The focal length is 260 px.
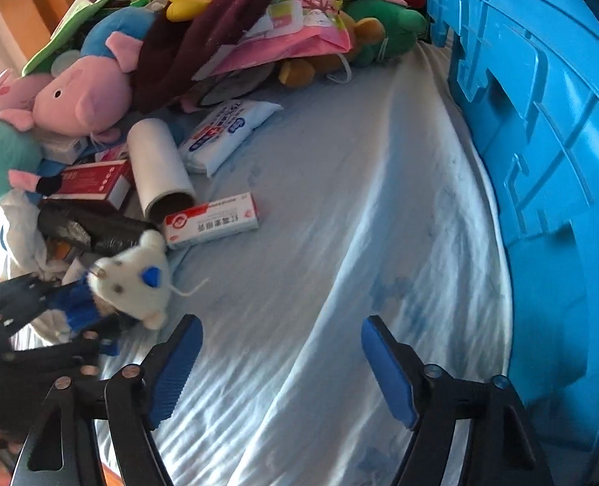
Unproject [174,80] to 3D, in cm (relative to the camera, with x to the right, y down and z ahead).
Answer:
(-10.6, -14.2, 17.1)

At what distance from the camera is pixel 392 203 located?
0.615ft

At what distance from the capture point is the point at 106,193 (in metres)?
0.162

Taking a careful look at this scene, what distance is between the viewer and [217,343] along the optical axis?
141 millimetres

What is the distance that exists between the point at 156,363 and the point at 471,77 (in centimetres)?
26.0

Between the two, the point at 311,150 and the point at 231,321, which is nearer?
the point at 231,321

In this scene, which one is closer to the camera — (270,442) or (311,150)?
(270,442)

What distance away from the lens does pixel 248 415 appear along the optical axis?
0.123 metres

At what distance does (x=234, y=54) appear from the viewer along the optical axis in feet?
0.590

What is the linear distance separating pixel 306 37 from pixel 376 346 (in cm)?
23.0

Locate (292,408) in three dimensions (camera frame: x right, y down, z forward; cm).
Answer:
(-0.3, 9.5, 12.6)

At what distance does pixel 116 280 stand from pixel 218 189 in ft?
0.344

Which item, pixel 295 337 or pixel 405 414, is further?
pixel 295 337

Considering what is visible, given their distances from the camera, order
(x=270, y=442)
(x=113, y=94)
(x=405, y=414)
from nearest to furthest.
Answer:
(x=405, y=414) → (x=270, y=442) → (x=113, y=94)

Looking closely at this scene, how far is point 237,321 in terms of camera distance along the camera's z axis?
148 mm

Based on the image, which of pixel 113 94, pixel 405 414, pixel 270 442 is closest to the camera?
pixel 405 414

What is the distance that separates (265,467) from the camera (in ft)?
0.348

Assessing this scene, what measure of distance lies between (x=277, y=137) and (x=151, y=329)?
0.612 feet

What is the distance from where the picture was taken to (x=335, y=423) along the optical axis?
0.402ft

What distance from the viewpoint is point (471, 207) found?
0.185m

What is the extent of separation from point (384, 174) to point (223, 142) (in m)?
0.136

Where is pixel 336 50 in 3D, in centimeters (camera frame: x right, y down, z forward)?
(3.5, -17.1, 18.0)

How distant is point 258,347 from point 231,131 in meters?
0.174
